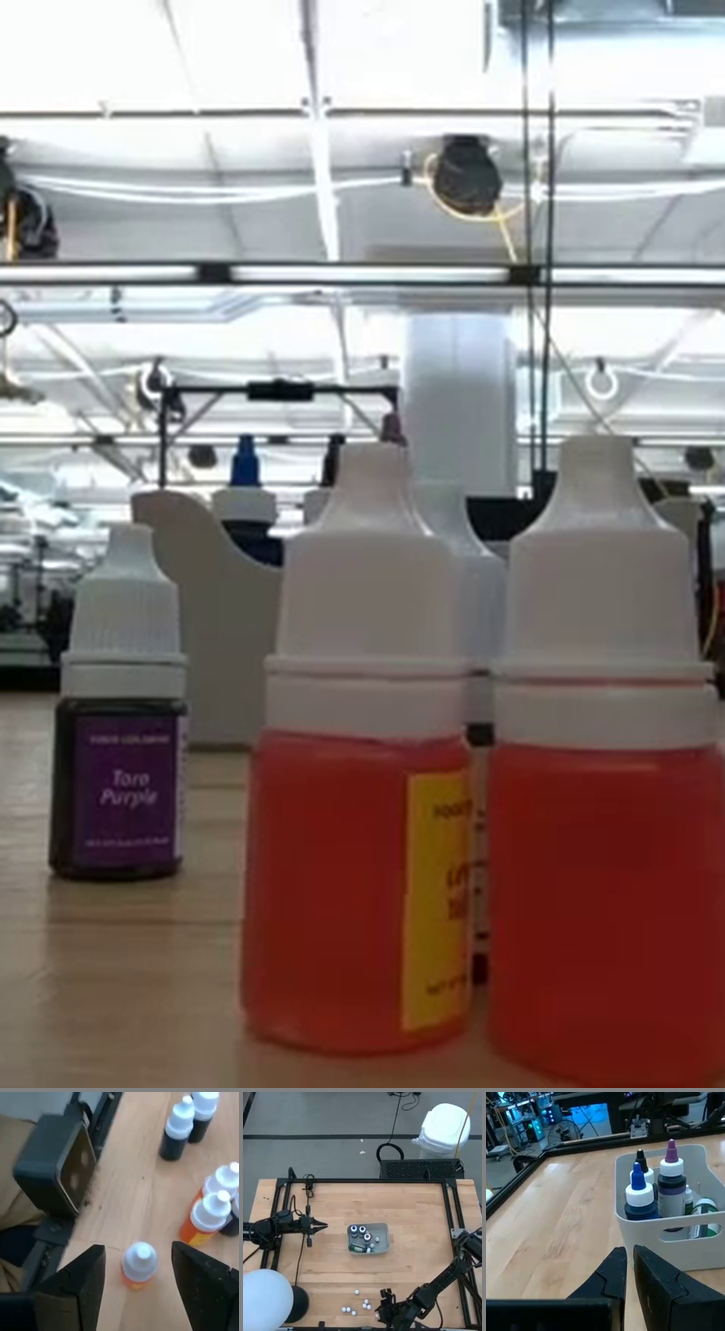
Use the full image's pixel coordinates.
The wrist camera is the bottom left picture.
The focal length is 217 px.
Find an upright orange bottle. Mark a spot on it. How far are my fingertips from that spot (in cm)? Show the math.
Where the fingertips would meet: at (140, 1249), depth ≈ 10.9 cm
Upright orange bottle: at (137, 1266), depth ≈ 9.5 cm
Ahead = object depth - fingertip depth = 9.5 - 10.9 = -1.4 cm
Right of the fingertips ≈ -0.2 cm
Down from the fingertips ≈ 0.5 cm
Total distance = sqrt(ahead^2 + right^2 + down^2) = sqrt((-1.4)^2 + (-0.2)^2 + 0.5^2) = 1.5 cm
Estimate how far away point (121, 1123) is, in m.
0.191
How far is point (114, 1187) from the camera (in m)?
0.162
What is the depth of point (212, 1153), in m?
0.174
